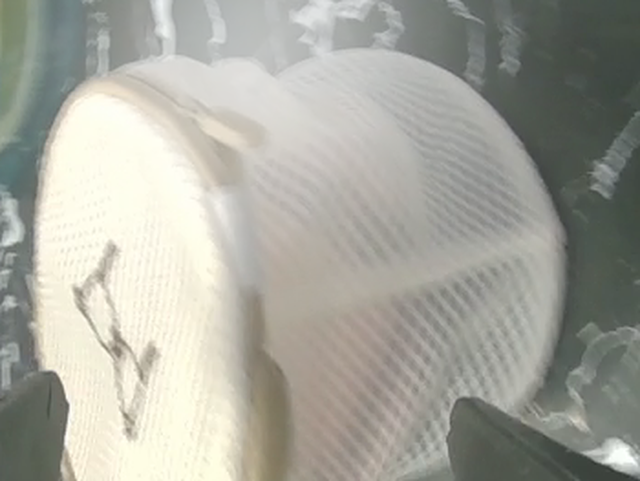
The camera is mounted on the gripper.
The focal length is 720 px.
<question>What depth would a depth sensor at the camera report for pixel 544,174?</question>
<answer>0.253 m</answer>
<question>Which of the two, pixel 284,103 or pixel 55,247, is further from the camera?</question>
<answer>pixel 55,247</answer>
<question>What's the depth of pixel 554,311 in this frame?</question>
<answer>0.250 m</answer>
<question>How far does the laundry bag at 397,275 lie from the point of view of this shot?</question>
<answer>0.210 m</answer>
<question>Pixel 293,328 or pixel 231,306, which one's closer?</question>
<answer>pixel 231,306</answer>
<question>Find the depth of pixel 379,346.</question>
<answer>0.208 m</answer>
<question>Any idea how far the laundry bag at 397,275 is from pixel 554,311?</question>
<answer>0.072 m</answer>
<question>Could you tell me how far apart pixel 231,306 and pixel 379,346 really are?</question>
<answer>0.063 m</answer>
